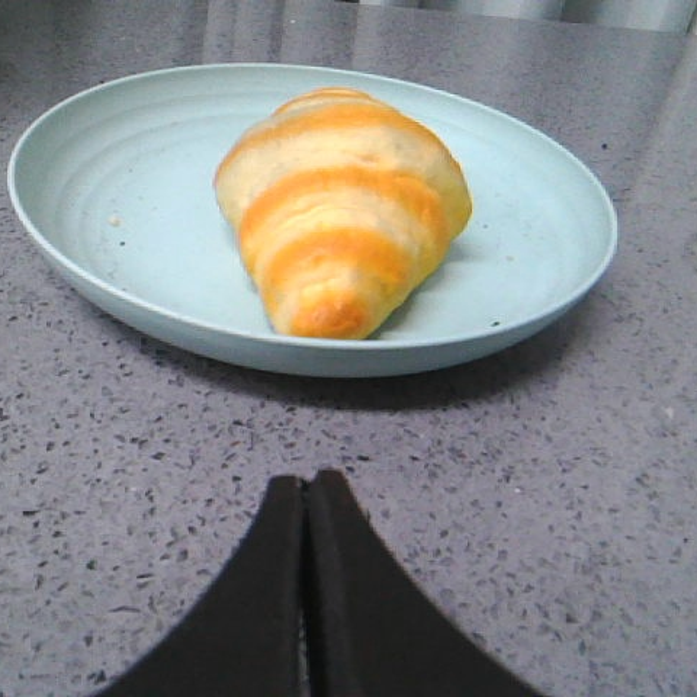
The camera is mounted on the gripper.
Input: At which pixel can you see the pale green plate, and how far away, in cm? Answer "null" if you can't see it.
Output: (109, 190), 27 centimetres
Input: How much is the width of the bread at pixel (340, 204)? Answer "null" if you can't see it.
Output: 7 centimetres
